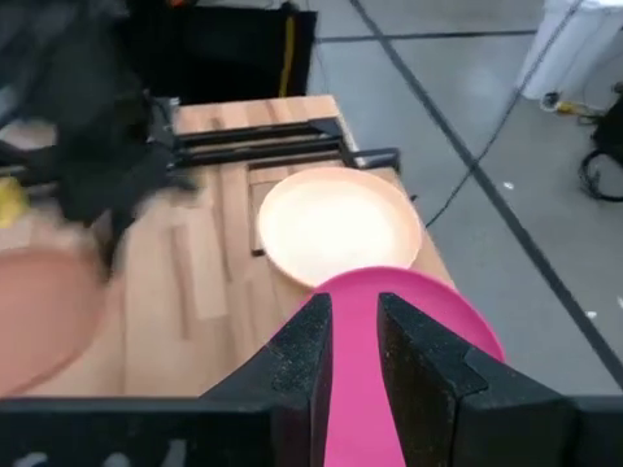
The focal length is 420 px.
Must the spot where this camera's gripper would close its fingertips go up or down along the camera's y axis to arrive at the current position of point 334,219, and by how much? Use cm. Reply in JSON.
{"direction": "up", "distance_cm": 3.5}

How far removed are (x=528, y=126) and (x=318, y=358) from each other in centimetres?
286.6

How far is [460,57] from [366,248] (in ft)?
9.651

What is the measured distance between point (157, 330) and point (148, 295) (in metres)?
0.058

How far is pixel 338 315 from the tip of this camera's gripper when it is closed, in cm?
27.9

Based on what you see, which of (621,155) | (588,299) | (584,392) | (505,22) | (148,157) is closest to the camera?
(148,157)

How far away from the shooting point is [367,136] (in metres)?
2.312

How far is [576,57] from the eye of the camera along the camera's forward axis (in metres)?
2.359

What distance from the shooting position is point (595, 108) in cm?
255.9

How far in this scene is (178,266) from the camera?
63.4 cm

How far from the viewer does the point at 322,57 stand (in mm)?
2779

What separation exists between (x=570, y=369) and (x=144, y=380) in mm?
1622

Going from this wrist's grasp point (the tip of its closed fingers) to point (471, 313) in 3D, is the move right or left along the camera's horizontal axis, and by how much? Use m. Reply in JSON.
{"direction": "right", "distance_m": 0.136}

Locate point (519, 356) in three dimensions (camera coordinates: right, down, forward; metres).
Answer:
(0.795, 0.468, 1.586)

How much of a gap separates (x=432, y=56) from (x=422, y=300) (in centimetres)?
293.8

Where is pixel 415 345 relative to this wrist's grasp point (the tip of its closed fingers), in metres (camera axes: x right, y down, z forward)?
(0.006, 0.001, -0.034)

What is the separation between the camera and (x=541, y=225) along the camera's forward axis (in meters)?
2.030

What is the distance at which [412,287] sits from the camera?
40.2 cm

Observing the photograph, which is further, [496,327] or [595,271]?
[595,271]

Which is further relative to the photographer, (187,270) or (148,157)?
(187,270)

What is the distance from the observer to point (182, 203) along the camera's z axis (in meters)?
0.711

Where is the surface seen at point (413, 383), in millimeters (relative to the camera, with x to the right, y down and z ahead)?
(19, 28, 77)

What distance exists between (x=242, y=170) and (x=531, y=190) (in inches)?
74.80

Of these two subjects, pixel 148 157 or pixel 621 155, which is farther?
pixel 621 155

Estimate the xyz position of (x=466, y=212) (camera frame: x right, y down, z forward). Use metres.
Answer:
(0.753, -0.104, 2.030)

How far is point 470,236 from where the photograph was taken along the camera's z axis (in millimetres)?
1937

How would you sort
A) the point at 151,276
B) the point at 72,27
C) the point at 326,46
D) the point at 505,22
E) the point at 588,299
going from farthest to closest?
the point at 505,22 > the point at 326,46 > the point at 588,299 > the point at 151,276 > the point at 72,27
